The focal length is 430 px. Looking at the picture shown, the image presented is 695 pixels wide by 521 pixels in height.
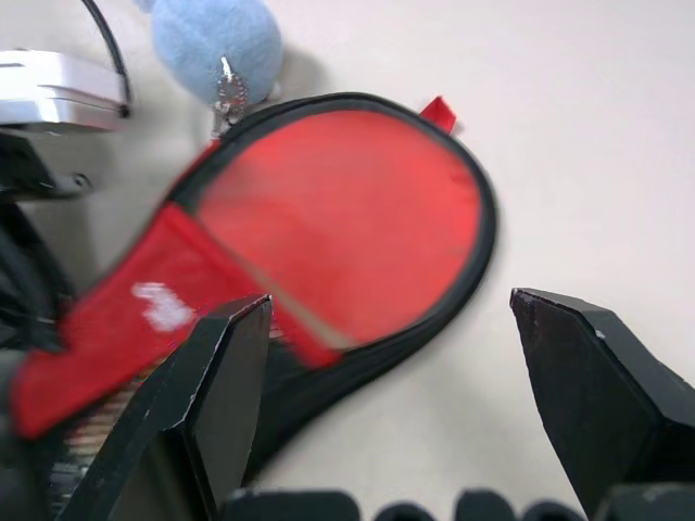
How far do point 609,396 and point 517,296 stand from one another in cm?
3.8

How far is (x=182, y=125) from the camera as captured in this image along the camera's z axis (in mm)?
273

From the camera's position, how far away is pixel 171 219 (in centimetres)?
21.6

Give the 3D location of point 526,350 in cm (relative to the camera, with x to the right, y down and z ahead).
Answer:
(4.2, 2.0, 9.8)

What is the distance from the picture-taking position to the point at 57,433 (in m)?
0.18

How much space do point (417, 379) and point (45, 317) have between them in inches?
7.02

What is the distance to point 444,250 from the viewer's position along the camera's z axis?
0.23 metres

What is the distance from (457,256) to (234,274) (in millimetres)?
116

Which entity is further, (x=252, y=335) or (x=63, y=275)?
(x=63, y=275)

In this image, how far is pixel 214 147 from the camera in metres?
0.25

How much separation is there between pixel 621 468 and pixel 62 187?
242mm

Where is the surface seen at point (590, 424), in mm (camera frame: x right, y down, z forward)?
(42, 28, 72)

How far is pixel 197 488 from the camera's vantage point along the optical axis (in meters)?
0.06

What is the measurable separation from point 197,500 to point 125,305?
164mm

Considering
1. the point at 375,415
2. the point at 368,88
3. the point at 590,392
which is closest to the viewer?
the point at 590,392

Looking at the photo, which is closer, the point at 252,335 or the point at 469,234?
the point at 252,335

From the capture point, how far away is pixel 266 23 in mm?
257

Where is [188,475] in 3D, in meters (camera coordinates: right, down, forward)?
(-0.022, 0.031, 0.060)

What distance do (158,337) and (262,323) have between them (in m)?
0.12

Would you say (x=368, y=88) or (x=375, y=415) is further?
(x=368, y=88)

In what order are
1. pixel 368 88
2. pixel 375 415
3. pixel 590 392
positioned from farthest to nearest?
pixel 368 88 > pixel 375 415 > pixel 590 392

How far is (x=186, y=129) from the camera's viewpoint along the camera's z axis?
0.890ft

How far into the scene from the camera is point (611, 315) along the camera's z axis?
0.08 m
